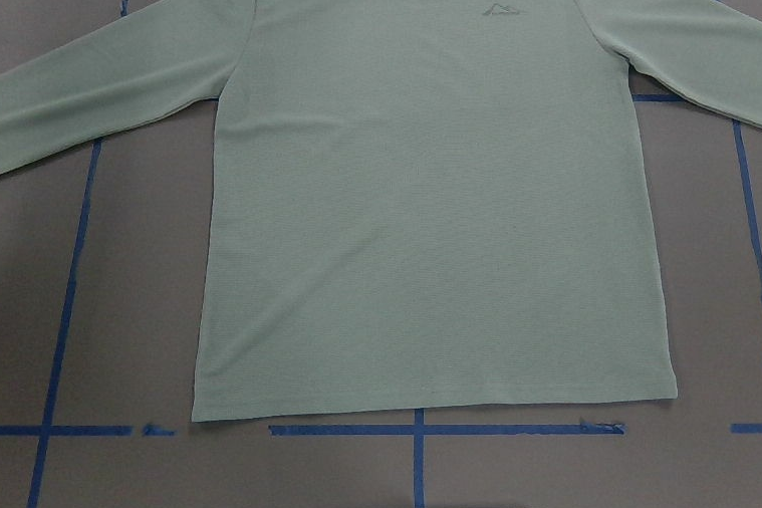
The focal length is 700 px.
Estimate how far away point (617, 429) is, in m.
0.761
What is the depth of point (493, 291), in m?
0.809
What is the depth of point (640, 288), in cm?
80.8
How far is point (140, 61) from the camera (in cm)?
90.8
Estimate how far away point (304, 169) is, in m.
0.858
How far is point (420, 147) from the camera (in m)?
0.869
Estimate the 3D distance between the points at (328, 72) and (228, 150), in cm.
16.1
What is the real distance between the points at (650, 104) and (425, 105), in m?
0.288
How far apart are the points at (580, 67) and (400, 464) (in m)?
0.530
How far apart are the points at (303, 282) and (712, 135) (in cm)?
53.7
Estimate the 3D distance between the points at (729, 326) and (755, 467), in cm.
14.8
